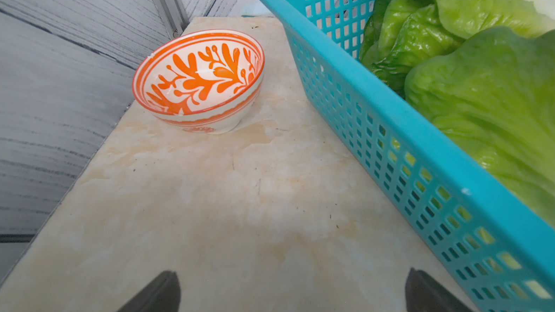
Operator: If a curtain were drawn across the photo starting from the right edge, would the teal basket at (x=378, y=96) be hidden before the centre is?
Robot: yes
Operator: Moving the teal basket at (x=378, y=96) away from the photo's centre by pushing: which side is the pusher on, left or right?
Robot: left
